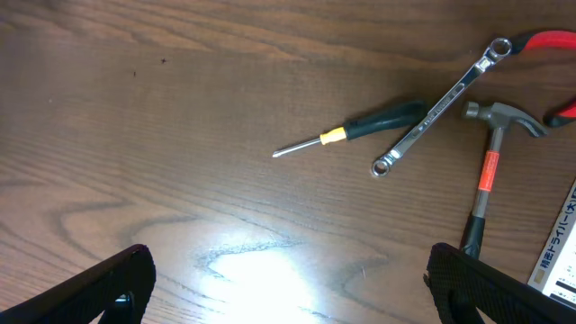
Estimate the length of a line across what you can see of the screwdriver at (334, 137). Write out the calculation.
Real size ≈ 14.7 cm
Opposite edges: (277, 157), (426, 107)
Size in the image = sqrt((426 - 277)^2 + (157 - 107)^2) = 157 px
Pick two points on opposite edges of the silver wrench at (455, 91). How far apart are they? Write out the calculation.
Real size ≈ 16.6 cm
Opposite edges: (372, 172), (508, 40)
Size in the image = sqrt((508 - 372)^2 + (172 - 40)^2) = 190 px
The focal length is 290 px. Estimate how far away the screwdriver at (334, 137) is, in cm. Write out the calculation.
Distance from the camera = focal length * real size / size in the image = 290 * 14.7 / 157 = 27.2 cm
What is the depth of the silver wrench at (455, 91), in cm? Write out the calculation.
Distance from the camera = focal length * real size / size in the image = 290 * 16.6 / 190 = 25.3 cm
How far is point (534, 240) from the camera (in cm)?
25.2
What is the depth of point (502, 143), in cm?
26.2
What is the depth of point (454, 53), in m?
0.27
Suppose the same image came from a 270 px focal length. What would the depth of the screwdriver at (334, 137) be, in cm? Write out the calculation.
Distance from the camera = focal length * real size / size in the image = 270 * 14.7 / 157 = 25.3 cm
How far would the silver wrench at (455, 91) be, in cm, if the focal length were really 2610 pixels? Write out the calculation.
Distance from the camera = focal length * real size / size in the image = 2610 * 16.6 / 190 = 228.0 cm
